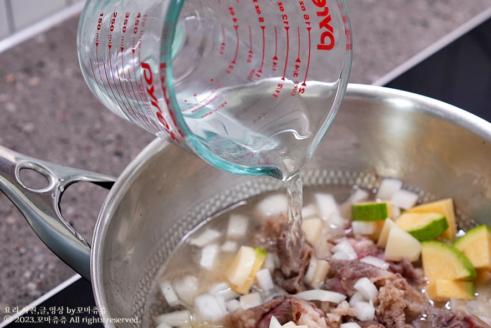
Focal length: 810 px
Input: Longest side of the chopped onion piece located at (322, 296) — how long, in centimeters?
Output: About 2.8 cm
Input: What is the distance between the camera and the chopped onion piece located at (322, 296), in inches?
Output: About 17.8 in
